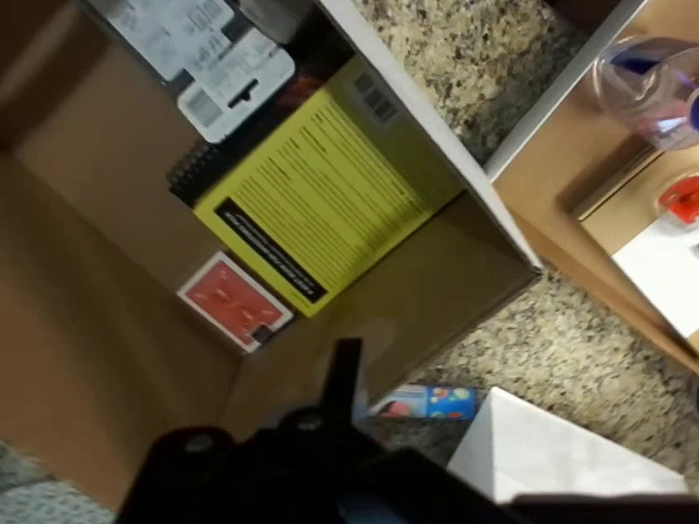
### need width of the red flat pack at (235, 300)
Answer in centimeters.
9.1 cm

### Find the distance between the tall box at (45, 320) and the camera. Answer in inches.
17.9 in

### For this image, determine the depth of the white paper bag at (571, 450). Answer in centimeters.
62.3 cm

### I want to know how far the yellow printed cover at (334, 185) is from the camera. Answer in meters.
0.525 m

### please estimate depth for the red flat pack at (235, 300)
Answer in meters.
0.584 m

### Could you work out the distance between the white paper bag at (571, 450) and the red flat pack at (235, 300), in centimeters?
36.1 cm

